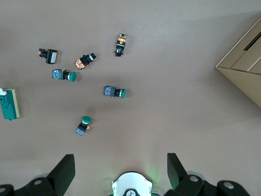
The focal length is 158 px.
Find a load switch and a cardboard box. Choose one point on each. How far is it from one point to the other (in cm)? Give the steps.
Load switch: at (9, 104), depth ~ 60.7 cm
Cardboard box: at (245, 57), depth ~ 47.2 cm
Offset in the image plane ~ 83.2 cm
Depth offset = 60.7 - 47.2 = 13.5 cm
Straight-line distance = sqrt(offset in the image plane**2 + depth offset**2) = sqrt(83.2**2 + 13.5**2) = 84.3 cm
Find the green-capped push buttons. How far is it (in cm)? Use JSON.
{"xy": [114, 91], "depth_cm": 59.7}
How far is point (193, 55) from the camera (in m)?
0.58
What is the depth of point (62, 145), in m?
0.70
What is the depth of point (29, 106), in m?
0.65
